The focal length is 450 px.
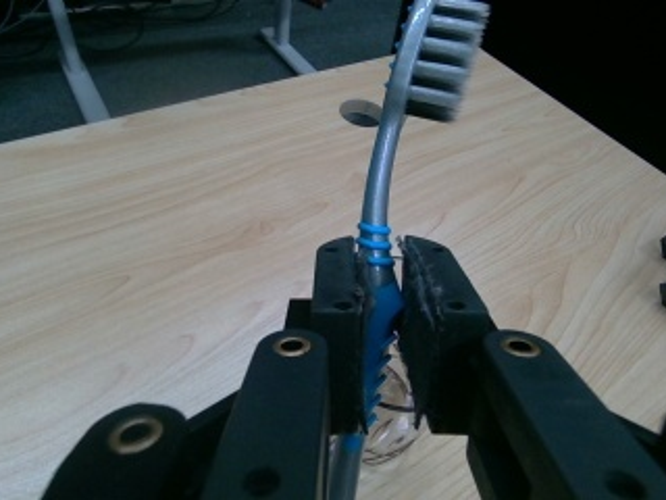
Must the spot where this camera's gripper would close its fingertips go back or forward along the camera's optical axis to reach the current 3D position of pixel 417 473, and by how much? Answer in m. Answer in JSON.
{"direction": "forward", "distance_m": 0.142}

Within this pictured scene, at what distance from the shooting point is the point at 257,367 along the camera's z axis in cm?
6.6

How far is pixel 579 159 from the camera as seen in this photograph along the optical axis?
48.1 centimetres

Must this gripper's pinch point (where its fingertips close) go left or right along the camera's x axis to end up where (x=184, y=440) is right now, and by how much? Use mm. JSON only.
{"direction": "left", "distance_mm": 29}

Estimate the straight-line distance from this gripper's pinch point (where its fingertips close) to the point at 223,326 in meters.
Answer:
0.205

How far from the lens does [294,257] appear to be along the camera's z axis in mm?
341

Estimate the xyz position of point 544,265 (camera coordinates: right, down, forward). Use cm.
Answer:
(17.6, 1.3, 37.3)

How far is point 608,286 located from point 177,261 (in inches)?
13.49

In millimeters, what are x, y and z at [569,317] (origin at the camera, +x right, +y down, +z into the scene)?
(180, 52, 342)

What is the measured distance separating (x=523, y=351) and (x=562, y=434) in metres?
0.019

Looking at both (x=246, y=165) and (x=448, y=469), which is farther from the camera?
(x=246, y=165)

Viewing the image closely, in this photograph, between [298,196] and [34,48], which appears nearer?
[298,196]

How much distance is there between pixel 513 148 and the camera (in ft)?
1.557

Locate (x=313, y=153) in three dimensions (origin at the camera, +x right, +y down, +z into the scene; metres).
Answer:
(-0.018, -0.090, 0.421)

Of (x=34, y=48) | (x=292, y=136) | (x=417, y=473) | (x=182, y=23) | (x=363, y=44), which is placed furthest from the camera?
(x=363, y=44)

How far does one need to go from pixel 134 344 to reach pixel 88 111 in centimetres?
130.6

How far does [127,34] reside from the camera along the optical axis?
171.1 centimetres

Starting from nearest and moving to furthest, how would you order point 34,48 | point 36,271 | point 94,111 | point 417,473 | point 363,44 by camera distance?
point 417,473
point 36,271
point 94,111
point 34,48
point 363,44

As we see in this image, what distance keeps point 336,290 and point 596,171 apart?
1.596 ft

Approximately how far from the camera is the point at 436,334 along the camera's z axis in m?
0.076

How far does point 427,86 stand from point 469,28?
13mm

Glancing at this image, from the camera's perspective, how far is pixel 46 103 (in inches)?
54.97

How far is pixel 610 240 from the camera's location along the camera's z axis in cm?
40.7

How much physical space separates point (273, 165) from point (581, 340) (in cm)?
28.4

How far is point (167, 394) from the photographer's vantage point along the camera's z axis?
10.36 inches

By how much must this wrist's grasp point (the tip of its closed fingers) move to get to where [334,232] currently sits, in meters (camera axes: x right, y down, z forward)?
(-0.009, -0.022, 0.250)

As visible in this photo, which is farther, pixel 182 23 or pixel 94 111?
pixel 182 23
